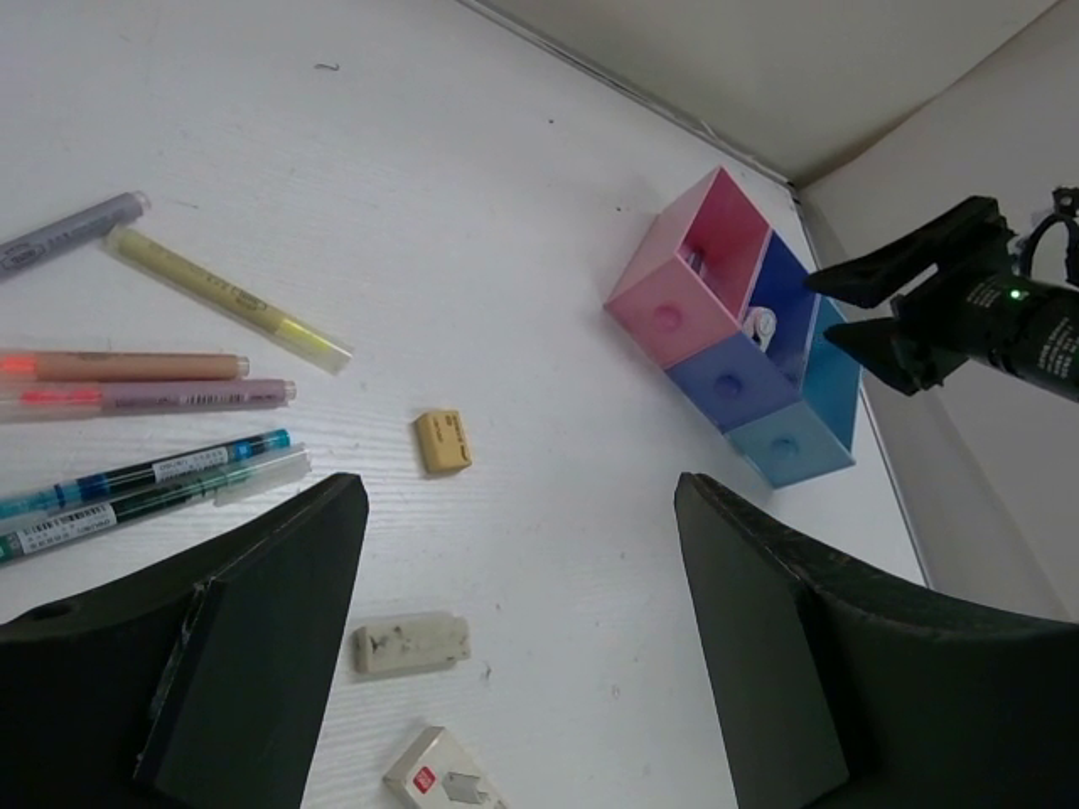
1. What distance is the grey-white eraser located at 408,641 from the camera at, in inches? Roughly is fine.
The grey-white eraser located at 408,641 sits about 12 inches away.
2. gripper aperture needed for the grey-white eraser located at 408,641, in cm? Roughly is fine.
About 3 centimetres across.
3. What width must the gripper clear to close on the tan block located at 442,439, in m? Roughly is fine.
I'd estimate 0.03 metres.
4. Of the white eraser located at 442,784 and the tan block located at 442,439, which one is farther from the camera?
The tan block is more distant.
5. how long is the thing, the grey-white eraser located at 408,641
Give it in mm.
Around 57 millimetres long.
